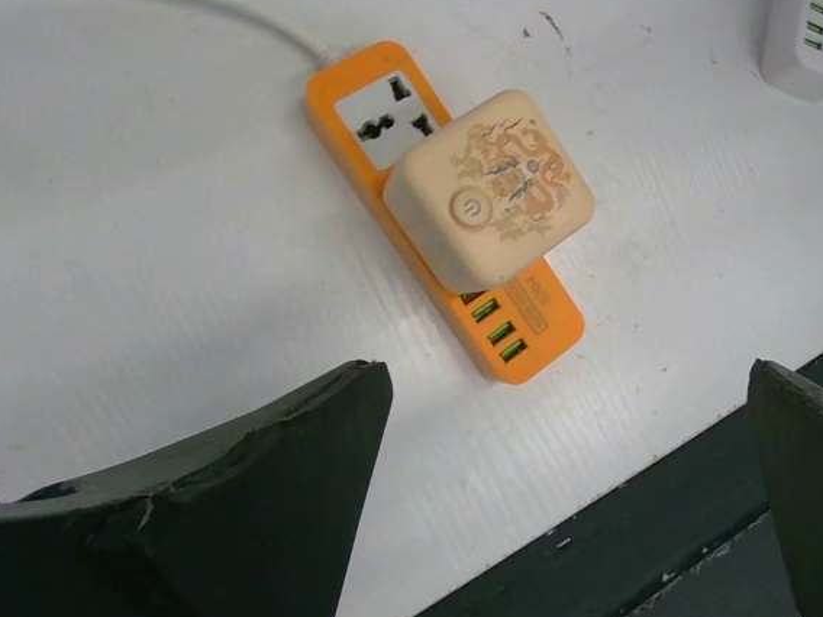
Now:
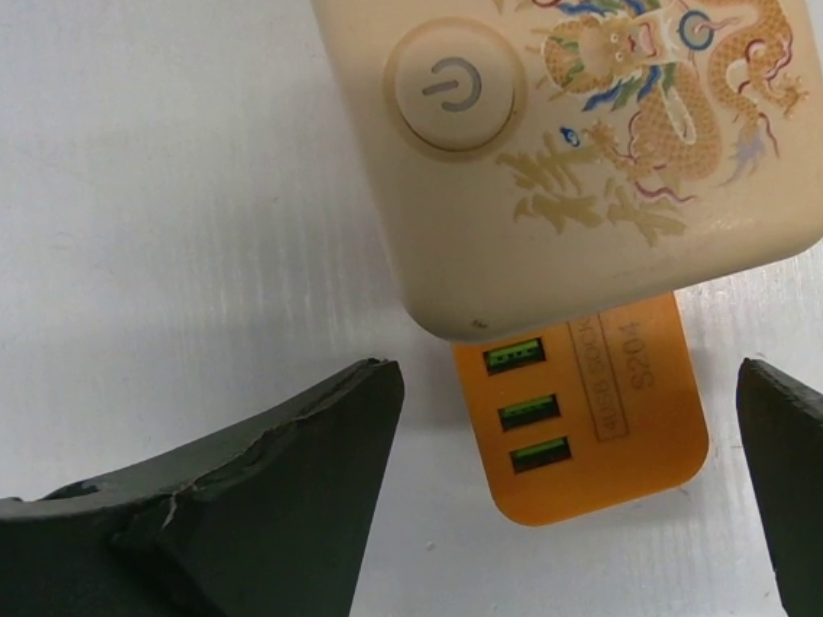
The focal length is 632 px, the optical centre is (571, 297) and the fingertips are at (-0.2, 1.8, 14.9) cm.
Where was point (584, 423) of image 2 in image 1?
[527, 329]
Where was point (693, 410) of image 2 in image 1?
[571, 306]
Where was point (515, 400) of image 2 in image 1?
[492, 330]
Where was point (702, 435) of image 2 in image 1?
[580, 318]
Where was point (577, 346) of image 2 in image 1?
[510, 295]
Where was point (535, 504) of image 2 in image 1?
[517, 374]
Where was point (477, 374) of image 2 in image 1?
[472, 324]
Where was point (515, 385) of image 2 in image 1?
[490, 323]
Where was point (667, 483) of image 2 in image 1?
[570, 345]
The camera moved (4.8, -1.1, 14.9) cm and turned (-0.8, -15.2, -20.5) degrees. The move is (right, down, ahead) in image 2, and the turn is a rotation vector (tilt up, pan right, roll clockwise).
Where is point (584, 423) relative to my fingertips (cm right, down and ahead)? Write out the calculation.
Same point in image 1: (527, 329)
Lens distortion: small
Corrected for the turn = (527, 329) rotated by (0.8, 15.2, 20.5) degrees = (686, 333)
Disparity in x = 686 - 584 = 102 px
Pixels from centre = 686 - 571 = 115 px
Depth = (focal length * move right - pixels from centre * move ahead) / disparity = (632 * 4.8 - 115 * 14.9) / 102 = (3033.6 - 1713.5) / 102 = 1320.1 / 102 = 12.9 cm
Right of the camera = (x - centre x) * depth / focal length = (584 - 571) * 12.9 / 632 = 0.3 cm
Down from the camera = (y - centre y) * depth / focal length = (423 - 297) * 12.9 / 632 = 2.6 cm
From the fingertips = (right, down, depth) - fingertips = (0.3, 2.6, 12.9) - (-0.2, 1.8, 14.9) = (0.5, 0.8, -2.0) cm
Is that point where the fingertips would close? maybe
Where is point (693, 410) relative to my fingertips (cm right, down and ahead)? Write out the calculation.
Same point in image 1: (571, 306)
Lens distortion: small
Corrected for the turn = (571, 306) rotated by (0.8, 15.2, 20.5) degrees = (737, 327)
Disparity in y = 327 - 410 = -83 px
Pixels from centre = 327 - 297 = 30 px
Depth = (focal length * move down - pixels from centre * move ahead) / disparity = (632 * (-1.1) - 30 * 14.9) / (-83) = (-695.2 - 447) / (-83) = -1142.2 / (-83) = 13.8 cm
Right of the camera = (x - centre x) * depth / focal length = (693 - 571) * 13.8 / 632 = 2.7 cm
Down from the camera = (y - centre y) * depth / focal length = (410 - 297) * 13.8 / 632 = 2.5 cm
From the fingertips = (right, down, depth) - fingertips = (2.7, 2.5, 13.8) - (-0.2, 1.8, 14.9) = (2.9, 0.7, -1.1) cm
Is that point where the fingertips would close? maybe
